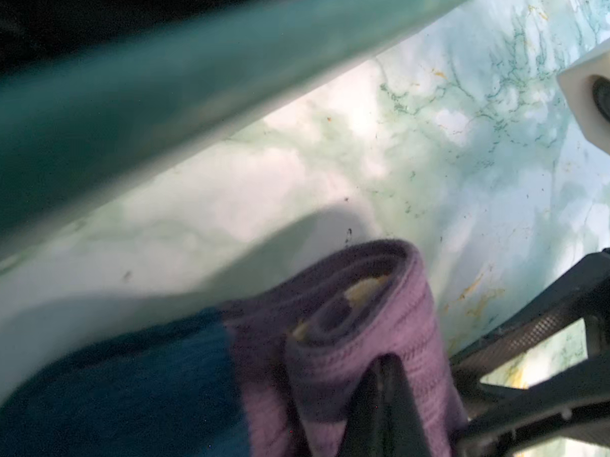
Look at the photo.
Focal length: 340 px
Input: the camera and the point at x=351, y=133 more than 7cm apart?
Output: Yes
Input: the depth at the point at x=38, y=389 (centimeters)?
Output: 8.5cm
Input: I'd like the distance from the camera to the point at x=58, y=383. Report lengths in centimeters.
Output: 8.5cm
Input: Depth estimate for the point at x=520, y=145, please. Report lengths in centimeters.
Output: 16.6cm
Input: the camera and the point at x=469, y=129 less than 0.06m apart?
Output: No
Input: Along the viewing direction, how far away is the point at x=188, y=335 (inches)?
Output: 3.6in
